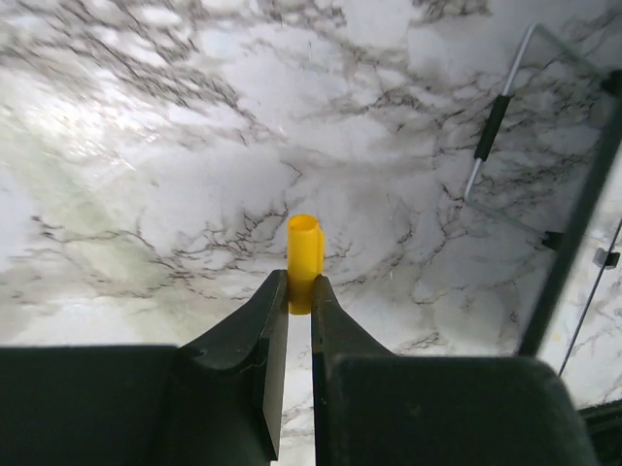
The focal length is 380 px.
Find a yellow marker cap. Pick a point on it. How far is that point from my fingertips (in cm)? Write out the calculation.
Where the fingertips would meet: pixel (297, 285), depth ≈ 14.9 cm
Yellow marker cap: pixel (305, 237), depth ≈ 12.9 cm
Forward = object depth - fingertip depth = 12.9 - 14.9 = -2.0 cm
Right of the fingertips ≈ 0.4 cm
Down from the fingertips ≈ -1.9 cm
Straight-line distance = sqrt(forward^2 + right^2 + down^2) = sqrt((-2.0)^2 + 0.4^2 + (-1.9)^2) = 2.8 cm
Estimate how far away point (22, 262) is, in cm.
21.5
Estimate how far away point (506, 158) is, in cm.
31.8
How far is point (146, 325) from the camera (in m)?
0.246
